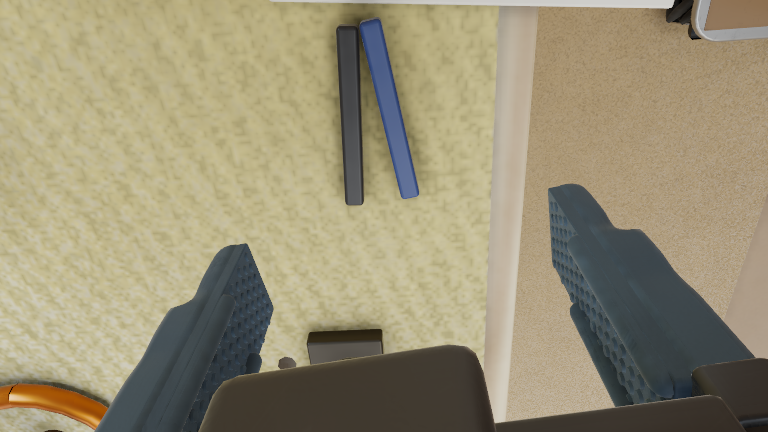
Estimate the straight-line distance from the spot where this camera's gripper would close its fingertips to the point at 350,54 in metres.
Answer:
0.107

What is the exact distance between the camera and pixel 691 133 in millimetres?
1005

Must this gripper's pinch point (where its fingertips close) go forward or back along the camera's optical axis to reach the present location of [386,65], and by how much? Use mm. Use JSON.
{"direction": "forward", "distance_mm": 65}

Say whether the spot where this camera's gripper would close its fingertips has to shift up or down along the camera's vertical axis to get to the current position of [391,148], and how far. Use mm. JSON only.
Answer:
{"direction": "up", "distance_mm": 45}

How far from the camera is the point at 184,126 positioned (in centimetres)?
24.8

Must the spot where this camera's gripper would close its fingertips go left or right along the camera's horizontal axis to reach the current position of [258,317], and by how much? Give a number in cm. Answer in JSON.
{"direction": "left", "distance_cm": 4.5}

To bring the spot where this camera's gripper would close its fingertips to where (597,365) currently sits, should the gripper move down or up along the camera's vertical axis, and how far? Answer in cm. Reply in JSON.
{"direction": "down", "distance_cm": 2.4}

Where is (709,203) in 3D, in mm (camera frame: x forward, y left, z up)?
(1082, -724, 28)

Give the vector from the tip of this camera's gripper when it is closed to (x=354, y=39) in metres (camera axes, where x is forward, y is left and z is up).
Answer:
(0.060, 0.019, 0.091)

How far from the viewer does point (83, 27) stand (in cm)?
22.6

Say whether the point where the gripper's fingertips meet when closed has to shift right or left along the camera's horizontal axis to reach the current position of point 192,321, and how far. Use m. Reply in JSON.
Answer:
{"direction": "left", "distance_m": 0.054}

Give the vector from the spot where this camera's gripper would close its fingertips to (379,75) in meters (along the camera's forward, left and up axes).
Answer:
(0.067, 0.008, 0.077)

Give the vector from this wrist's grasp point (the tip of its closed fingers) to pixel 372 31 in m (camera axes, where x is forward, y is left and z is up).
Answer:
(0.058, 0.011, 0.093)

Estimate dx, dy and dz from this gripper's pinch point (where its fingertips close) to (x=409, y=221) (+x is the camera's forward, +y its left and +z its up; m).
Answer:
(0.116, -0.009, 0.009)

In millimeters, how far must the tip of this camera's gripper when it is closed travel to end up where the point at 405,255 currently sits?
128

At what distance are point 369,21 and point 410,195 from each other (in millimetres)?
87

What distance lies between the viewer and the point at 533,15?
22.8 cm

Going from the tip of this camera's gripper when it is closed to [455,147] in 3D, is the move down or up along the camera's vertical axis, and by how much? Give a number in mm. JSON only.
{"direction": "up", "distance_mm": 47}
